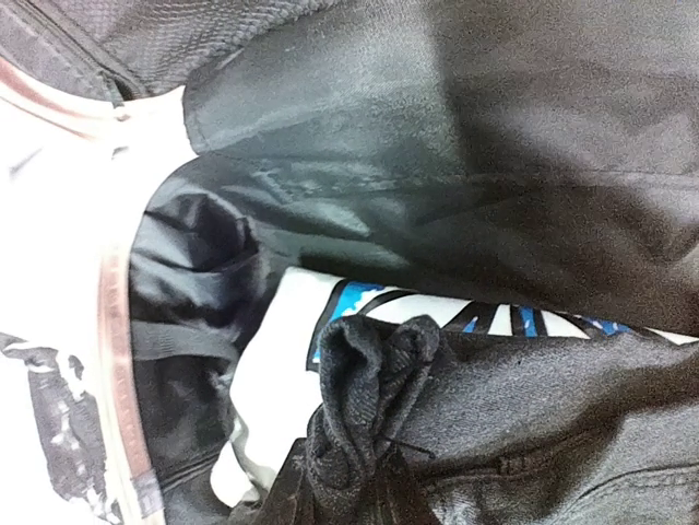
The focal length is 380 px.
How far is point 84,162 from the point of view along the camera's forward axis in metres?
0.16

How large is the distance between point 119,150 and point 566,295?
24.0 cm

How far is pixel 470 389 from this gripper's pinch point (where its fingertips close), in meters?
0.05

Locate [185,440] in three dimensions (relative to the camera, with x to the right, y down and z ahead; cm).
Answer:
(-10.2, 11.5, 21.2)

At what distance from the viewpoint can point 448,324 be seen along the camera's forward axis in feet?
0.56

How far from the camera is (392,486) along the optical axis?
0.224 feet

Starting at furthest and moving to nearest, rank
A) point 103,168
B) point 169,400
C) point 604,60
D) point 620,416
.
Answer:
point 169,400 > point 103,168 > point 620,416 > point 604,60

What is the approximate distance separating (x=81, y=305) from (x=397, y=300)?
17.1 centimetres

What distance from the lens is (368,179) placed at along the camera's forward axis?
17.3 centimetres

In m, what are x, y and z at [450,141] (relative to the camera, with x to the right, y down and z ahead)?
(0.042, -0.047, 0.135)

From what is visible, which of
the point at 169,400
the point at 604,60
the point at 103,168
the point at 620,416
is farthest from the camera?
the point at 169,400

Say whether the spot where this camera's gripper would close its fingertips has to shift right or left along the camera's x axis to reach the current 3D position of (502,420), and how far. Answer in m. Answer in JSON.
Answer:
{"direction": "right", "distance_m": 0.058}

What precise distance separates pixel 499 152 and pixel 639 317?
0.12 m

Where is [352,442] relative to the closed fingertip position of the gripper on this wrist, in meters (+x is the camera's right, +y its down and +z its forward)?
(0.002, -0.009, -0.012)

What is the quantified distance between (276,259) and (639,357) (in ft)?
0.71

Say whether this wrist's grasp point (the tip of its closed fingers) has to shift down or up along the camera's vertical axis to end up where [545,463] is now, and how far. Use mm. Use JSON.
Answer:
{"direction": "down", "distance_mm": 26}

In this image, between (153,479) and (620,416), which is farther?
(153,479)

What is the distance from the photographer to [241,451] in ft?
0.68

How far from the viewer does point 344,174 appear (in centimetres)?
17.2

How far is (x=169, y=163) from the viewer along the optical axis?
0.532 feet

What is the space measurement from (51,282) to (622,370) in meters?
0.28

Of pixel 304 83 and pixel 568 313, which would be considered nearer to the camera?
pixel 304 83

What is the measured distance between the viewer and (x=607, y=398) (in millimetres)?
120

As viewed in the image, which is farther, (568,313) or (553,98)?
(568,313)

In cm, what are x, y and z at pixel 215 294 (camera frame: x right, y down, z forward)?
(-7.8, 1.9, 22.4)

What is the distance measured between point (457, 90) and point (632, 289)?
0.456 ft

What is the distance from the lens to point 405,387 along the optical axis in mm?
99
